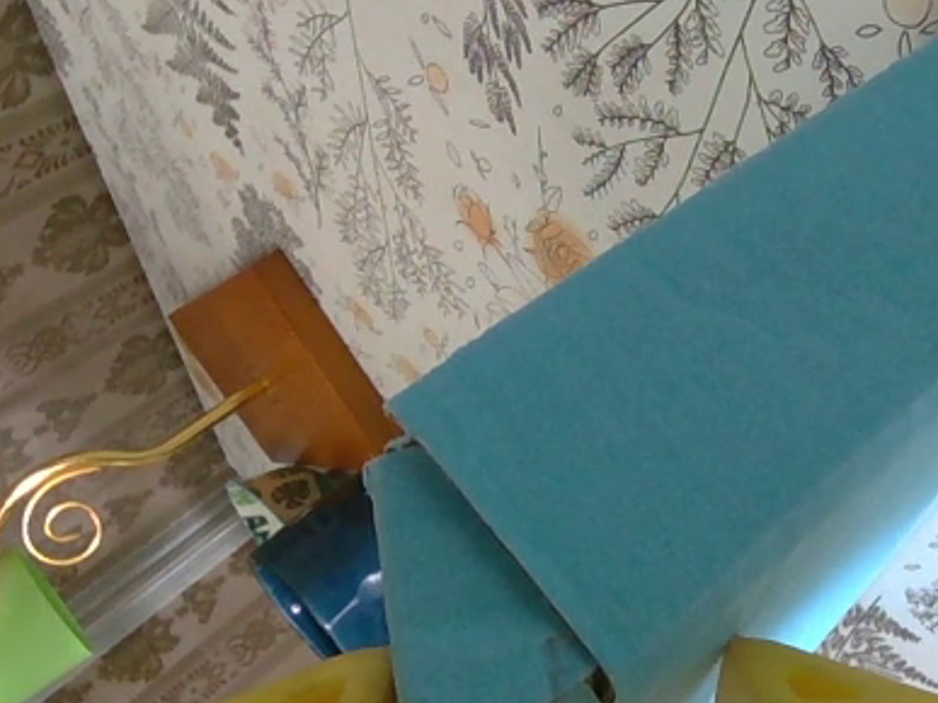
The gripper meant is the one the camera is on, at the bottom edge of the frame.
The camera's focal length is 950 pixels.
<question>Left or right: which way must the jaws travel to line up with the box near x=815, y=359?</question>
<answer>Right</answer>
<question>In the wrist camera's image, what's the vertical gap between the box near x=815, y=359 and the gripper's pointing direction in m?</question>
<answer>Up: 0.033m</answer>
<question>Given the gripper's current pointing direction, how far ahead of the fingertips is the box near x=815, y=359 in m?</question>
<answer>Roughly 0.008m</answer>
